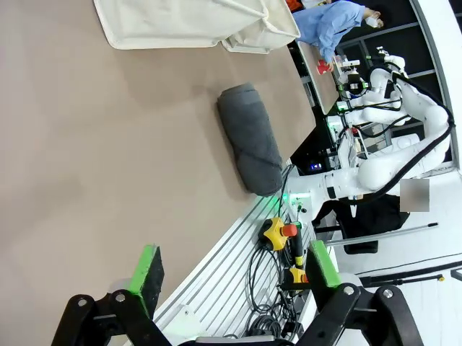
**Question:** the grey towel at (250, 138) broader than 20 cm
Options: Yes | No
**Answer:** No

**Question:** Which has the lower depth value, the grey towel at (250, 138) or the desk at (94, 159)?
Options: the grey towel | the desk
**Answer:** the desk

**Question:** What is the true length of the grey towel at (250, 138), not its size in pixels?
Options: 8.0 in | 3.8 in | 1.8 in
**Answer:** 8.0 in

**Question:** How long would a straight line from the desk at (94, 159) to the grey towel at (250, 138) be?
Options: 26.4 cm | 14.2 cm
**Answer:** 26.4 cm

